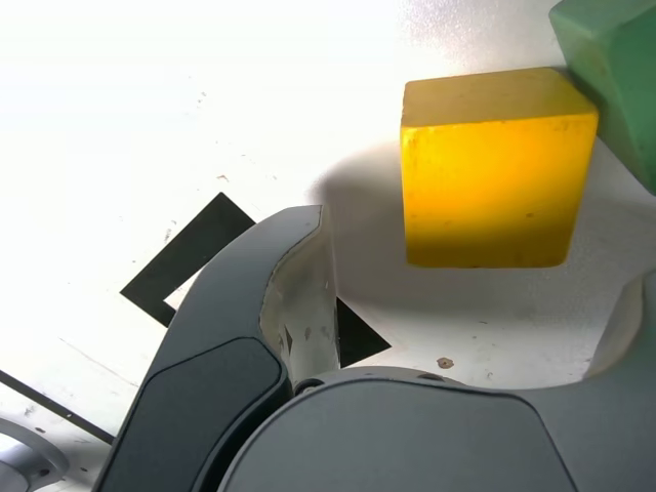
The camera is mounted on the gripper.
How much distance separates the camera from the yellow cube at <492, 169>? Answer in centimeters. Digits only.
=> 9.1
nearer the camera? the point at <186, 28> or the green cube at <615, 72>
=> green cube at <615, 72>
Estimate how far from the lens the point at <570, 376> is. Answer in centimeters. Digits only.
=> 18.0
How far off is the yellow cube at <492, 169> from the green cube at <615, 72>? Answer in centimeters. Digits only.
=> 2.8
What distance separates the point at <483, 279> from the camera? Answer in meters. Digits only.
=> 0.158
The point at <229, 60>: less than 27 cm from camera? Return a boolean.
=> True
